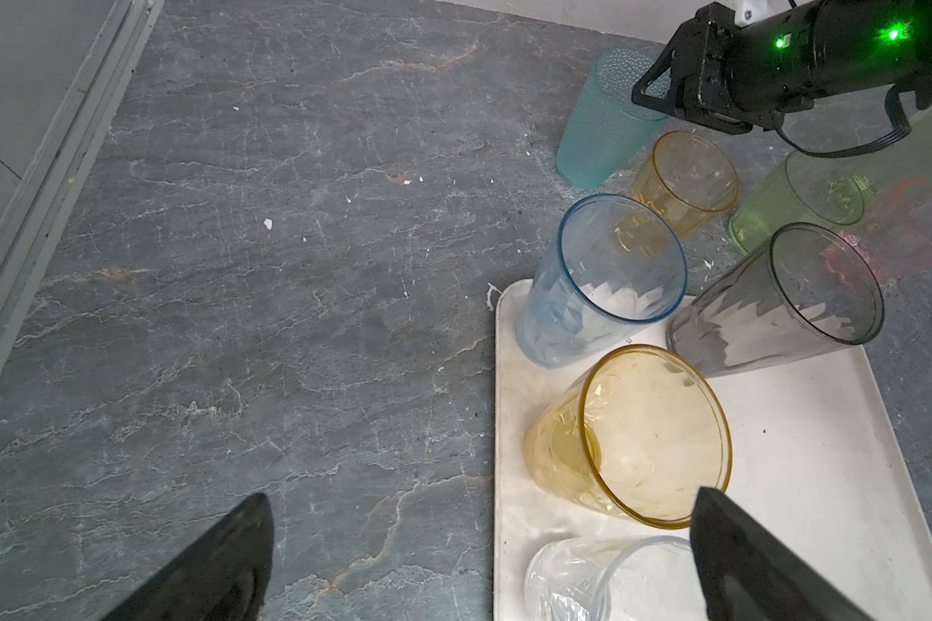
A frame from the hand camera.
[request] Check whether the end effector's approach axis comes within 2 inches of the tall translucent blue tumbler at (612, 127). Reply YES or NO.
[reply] NO.
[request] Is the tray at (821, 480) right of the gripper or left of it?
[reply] Right for the tray.
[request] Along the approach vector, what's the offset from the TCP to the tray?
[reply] Approx. 7.6 inches.
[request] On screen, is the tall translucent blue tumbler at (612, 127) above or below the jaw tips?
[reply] The tall translucent blue tumbler at (612, 127) appears above the jaw tips in the 2D image.
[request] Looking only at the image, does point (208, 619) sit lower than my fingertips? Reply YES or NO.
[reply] YES.
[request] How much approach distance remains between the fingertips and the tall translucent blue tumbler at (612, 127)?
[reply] 13.0 inches more.
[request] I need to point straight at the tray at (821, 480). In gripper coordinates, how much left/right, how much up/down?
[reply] Move 11.9 inches to the right and 8.9 inches down.
